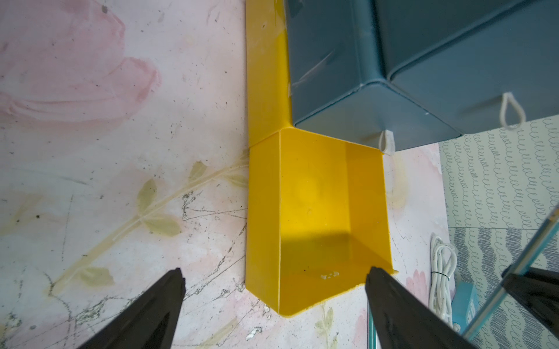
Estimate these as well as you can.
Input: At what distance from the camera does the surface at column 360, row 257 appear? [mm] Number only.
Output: 290
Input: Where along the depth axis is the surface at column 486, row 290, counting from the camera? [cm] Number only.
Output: 55.1
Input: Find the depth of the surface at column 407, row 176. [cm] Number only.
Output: 48.1
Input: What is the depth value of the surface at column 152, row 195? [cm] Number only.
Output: 16.5
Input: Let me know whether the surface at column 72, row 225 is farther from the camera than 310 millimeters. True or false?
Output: False.
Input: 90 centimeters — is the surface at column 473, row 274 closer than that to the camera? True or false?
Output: True.
